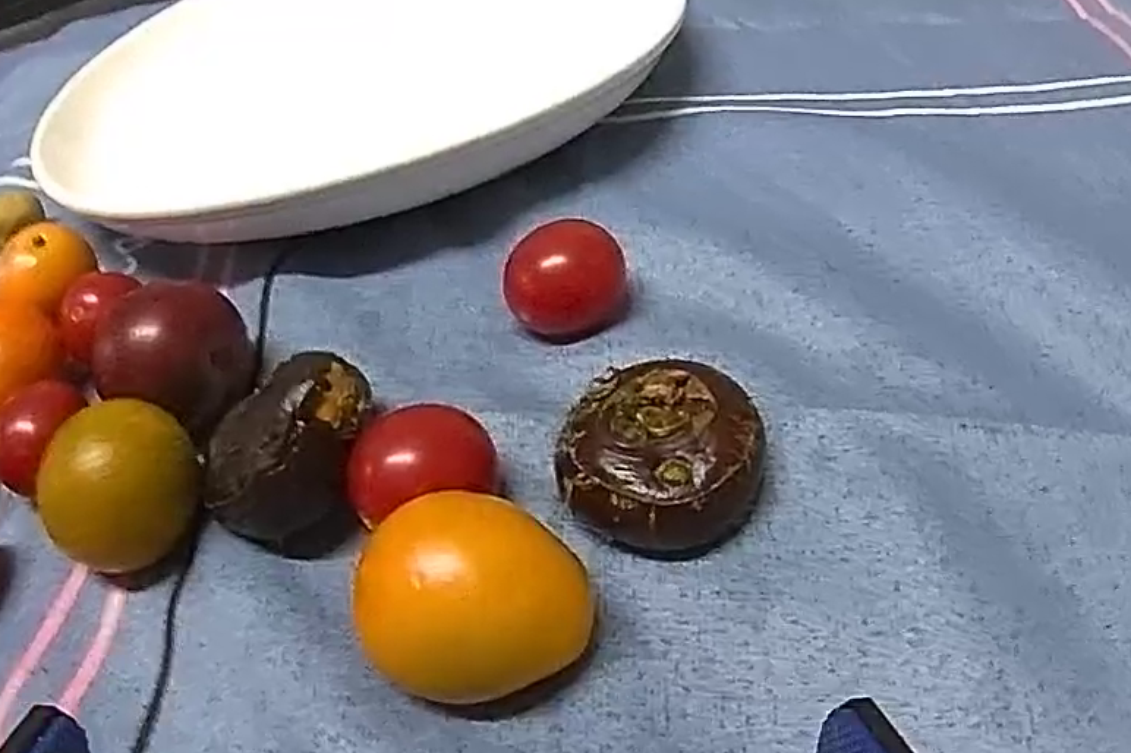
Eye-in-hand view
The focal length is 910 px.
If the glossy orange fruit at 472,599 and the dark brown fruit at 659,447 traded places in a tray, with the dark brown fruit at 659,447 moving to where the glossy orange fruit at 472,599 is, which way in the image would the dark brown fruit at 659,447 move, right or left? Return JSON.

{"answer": "left"}

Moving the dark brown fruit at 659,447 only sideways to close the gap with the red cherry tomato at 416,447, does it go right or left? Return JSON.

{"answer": "left"}

